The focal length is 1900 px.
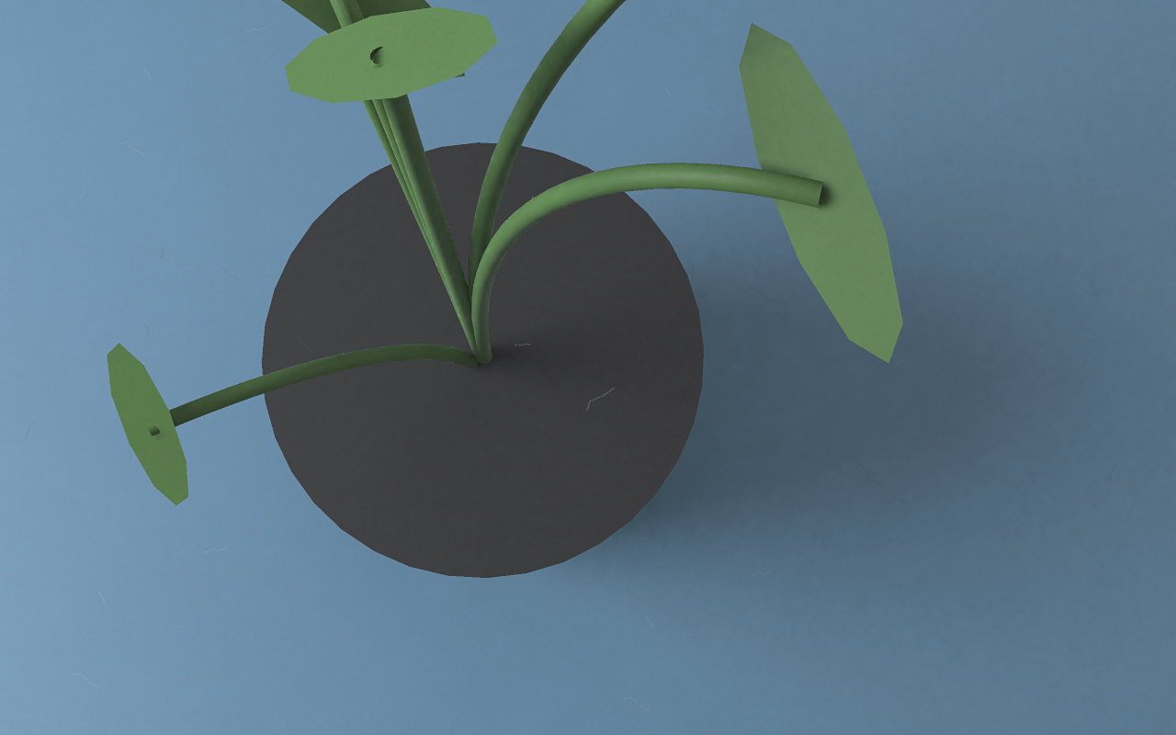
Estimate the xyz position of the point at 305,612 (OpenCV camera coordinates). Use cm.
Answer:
(-8.8, 7.6, 59.4)

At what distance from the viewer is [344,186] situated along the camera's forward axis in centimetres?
61.8

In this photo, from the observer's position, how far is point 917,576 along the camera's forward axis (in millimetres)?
594

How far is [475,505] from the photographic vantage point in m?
0.494

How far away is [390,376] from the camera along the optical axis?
19.70 inches

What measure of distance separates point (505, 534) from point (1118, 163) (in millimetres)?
254

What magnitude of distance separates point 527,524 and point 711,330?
13.8 cm

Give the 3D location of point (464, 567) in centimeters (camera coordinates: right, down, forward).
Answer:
(-3.2, 5.2, 49.1)

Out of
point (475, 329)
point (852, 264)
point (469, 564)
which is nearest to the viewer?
point (852, 264)

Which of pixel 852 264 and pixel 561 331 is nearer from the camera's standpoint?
pixel 852 264

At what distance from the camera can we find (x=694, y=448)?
602mm

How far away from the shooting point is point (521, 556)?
0.492 metres

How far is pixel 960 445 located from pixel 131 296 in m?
0.269

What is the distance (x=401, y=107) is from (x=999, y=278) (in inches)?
14.02

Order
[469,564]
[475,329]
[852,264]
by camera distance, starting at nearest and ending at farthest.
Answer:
[852,264]
[475,329]
[469,564]

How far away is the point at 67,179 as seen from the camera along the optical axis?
61.9 cm

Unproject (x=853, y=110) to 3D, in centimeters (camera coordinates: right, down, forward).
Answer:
(8.7, -8.4, 62.0)

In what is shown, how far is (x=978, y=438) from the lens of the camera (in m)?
0.601

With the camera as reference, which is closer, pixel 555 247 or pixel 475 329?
pixel 475 329

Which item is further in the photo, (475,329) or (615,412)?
(615,412)

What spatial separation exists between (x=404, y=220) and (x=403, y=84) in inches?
9.39

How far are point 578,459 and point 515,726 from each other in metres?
0.127

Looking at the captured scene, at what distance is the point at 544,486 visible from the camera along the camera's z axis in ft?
1.624
